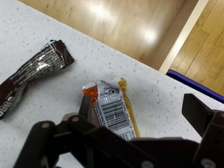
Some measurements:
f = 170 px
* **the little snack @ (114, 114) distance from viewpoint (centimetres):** 18.7
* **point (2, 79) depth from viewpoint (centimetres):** 21.0
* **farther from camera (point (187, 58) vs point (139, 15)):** point (187, 58)
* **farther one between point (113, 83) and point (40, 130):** point (113, 83)
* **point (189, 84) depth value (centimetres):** 56.0
